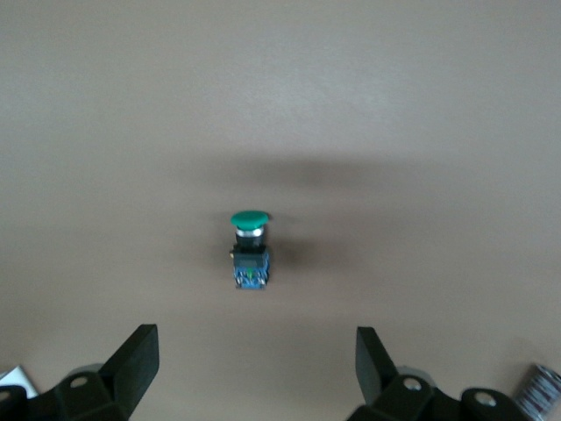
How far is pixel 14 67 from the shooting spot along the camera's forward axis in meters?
0.352

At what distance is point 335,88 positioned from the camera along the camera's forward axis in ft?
1.080

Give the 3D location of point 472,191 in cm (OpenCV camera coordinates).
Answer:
(19.2, -2.0, 34.0)

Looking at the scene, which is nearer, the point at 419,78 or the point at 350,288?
the point at 419,78

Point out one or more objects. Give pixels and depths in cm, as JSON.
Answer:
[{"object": "button", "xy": [250, 250], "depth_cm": 35.2}]

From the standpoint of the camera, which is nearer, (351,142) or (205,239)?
(351,142)

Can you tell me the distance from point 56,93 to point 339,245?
341 mm

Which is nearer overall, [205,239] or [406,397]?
[406,397]

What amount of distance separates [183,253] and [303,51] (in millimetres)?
248

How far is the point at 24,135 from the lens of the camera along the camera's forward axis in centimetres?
36.9

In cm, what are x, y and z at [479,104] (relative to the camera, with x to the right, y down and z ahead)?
(18.7, -10.2, 32.1)

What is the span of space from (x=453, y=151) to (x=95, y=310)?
0.446 meters

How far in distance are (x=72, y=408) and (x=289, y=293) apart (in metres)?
0.299

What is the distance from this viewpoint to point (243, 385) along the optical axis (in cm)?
42.0

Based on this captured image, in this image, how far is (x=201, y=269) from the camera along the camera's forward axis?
0.388 meters

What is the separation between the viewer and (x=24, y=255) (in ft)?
1.328

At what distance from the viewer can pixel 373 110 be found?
1.085 ft

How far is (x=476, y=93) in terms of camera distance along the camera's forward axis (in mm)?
319
